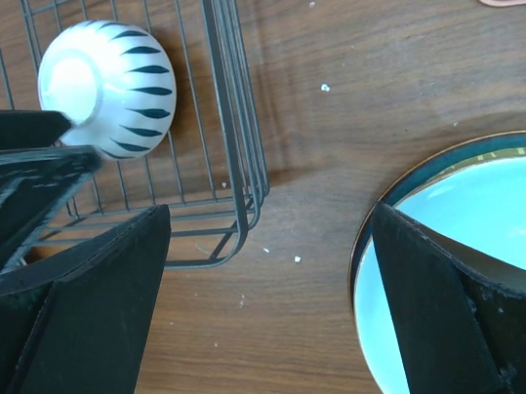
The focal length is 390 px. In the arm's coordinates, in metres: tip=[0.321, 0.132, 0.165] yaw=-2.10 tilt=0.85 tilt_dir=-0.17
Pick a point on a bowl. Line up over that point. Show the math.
Bowl: pixel (105, 74)
Going straight down, the gripper lands at: (346, 172)
Gap right in the picture ≈ -0.151 m
Gap up in the picture ≈ 0.070 m
Picture right, in the arm's axes = (cos(yaw), sin(yaw)) = (cos(-2.10), sin(-2.10)) = (-0.505, -0.863)
Picture up, in the arm's axes = (-sin(yaw), cos(yaw)) = (0.863, -0.505)
Move = gap right · picture right + gap up · picture up = -0.151 · (-0.505, -0.863) + 0.070 · (0.863, -0.505) = (0.137, 0.095) m
New position = tip + move = (0.321, 0.132) + (0.137, 0.095) = (0.458, 0.227) m
Length of the move = √(0.137² + 0.095²) = 0.167 m
Lined up before the move (within 0.02 m)? 0.167 ≥ 0.02, so no
